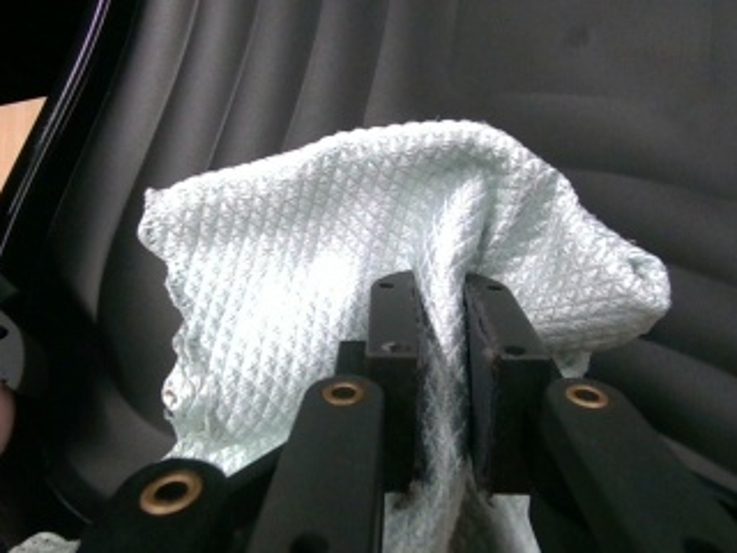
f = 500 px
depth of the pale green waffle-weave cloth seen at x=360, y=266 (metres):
0.11
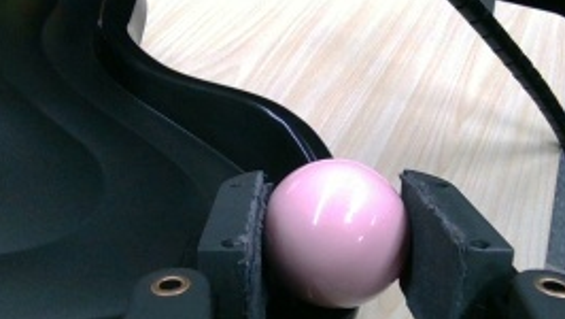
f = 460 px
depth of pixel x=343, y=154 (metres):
0.30
